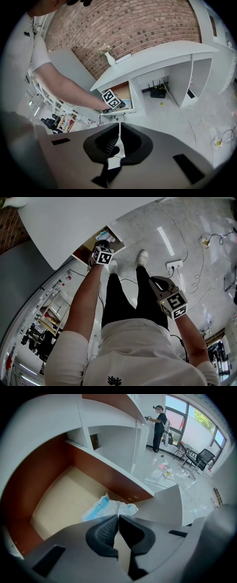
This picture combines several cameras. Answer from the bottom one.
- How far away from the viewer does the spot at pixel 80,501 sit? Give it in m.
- 0.164 metres
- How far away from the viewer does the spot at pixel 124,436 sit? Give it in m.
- 0.434 metres
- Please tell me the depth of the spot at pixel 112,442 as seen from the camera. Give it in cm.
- 53.4 centimetres
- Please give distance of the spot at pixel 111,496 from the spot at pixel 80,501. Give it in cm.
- 11.0 centimetres
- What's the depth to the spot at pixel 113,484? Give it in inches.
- 6.7 inches
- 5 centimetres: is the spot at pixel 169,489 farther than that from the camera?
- yep
